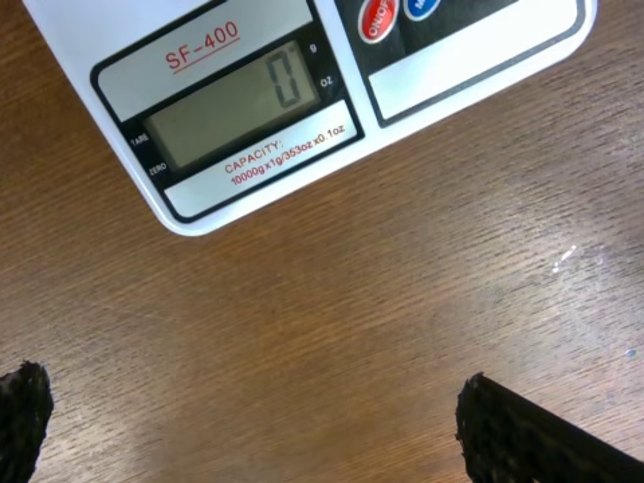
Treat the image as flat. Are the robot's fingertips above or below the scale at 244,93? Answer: below
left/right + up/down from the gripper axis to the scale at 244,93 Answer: left by 5 mm and up by 54 mm
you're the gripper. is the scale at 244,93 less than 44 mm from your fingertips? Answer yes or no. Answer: no
